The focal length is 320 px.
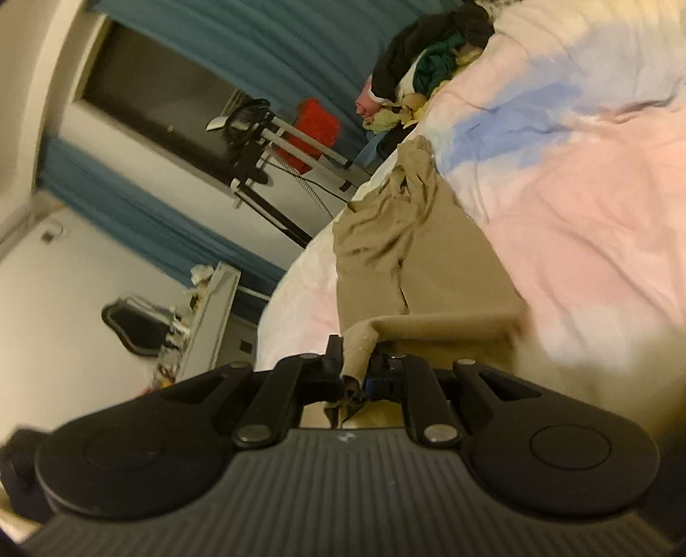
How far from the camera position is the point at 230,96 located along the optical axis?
158.4 cm

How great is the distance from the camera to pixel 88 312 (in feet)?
4.379

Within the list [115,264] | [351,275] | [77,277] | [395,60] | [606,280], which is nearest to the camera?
[606,280]

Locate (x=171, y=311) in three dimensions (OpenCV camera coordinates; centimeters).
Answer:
(-106.6, 26.8, 169.1)

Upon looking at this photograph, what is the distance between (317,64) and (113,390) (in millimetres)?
1915

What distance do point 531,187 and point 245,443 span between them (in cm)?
38.0

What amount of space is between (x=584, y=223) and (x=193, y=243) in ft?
6.717

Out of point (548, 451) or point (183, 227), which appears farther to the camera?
point (183, 227)

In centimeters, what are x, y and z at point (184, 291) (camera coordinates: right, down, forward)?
(-102.6, 15.7, 179.2)

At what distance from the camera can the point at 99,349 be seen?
1.254 m

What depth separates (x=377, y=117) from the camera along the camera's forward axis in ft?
4.219

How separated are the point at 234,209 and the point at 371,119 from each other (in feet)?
3.376

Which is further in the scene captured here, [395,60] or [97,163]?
[97,163]

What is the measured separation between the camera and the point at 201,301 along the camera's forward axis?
1.738m

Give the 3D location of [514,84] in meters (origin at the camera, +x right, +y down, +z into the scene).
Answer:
(0.277, -0.305, 0.416)

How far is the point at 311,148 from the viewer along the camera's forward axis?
1.304 m

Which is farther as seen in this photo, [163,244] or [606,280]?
[163,244]

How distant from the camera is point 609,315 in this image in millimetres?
185

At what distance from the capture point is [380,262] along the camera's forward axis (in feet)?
1.592

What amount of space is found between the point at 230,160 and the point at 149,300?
1.021 metres

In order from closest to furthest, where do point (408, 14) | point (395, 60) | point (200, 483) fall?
1. point (200, 483)
2. point (395, 60)
3. point (408, 14)

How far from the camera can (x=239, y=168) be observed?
178.9 centimetres

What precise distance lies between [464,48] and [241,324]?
2.080m
